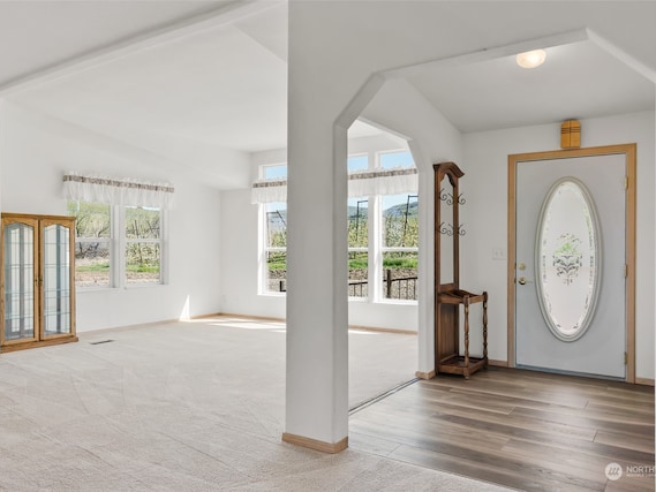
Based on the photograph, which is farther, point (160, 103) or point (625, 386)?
point (160, 103)

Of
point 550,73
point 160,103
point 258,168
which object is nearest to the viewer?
point 550,73

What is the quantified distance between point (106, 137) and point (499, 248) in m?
4.87

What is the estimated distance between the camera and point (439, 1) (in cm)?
248

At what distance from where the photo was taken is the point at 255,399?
3.80 meters

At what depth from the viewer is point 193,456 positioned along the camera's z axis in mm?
2737

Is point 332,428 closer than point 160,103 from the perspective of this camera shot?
Yes

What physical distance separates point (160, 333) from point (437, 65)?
540 centimetres

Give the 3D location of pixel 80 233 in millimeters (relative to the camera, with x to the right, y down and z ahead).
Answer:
(-3208, -164, 6522)

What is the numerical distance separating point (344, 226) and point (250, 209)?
18.1 ft

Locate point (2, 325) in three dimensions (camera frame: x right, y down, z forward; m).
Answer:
(-3.46, 0.85, 5.35)

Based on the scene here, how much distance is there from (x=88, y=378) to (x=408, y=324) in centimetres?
397

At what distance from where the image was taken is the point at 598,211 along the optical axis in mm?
4468

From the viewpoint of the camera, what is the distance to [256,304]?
26.9ft

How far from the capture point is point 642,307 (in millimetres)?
4311

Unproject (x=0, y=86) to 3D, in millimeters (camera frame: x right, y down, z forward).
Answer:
(-3176, -1543, 4878)

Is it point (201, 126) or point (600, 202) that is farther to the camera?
point (201, 126)

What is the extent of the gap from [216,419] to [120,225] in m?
4.44

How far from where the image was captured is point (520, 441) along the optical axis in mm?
2981

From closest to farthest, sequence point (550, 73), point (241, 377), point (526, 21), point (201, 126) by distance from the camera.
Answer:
point (526, 21) < point (550, 73) < point (241, 377) < point (201, 126)

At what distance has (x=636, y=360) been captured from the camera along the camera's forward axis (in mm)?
4315

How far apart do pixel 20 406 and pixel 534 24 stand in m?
3.97

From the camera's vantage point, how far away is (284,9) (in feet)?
10.8
